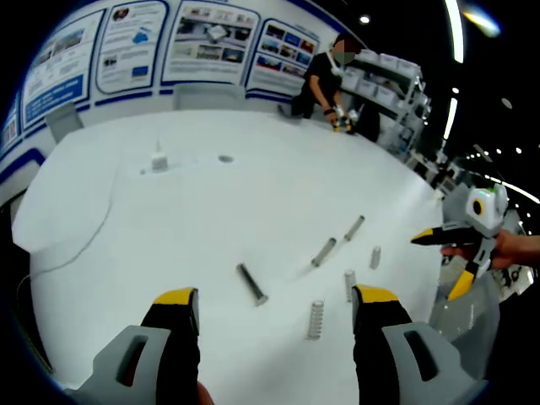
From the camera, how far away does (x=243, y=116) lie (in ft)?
2.775

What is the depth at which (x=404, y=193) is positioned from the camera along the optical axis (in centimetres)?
66.4

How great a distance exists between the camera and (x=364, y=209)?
1.426 ft

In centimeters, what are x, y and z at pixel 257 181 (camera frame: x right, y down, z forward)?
(-3.4, -5.5, 39.6)

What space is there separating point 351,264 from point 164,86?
211.1 centimetres

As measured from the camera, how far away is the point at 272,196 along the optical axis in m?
0.369

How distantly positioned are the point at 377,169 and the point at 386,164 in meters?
0.275

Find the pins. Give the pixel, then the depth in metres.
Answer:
[251,284], 0.202 metres

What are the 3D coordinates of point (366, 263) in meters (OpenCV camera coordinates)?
(0.174, 0.106, 0.289)

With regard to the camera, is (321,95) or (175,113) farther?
(321,95)

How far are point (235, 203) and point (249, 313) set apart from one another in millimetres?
195

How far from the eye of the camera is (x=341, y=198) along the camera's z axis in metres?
0.440

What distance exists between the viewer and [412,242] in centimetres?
25.4

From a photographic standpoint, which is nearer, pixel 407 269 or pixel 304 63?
pixel 407 269

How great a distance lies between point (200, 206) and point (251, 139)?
380mm

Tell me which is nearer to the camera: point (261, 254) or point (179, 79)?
point (261, 254)

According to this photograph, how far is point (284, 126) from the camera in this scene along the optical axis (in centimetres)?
86.9

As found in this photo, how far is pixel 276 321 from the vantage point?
184 millimetres
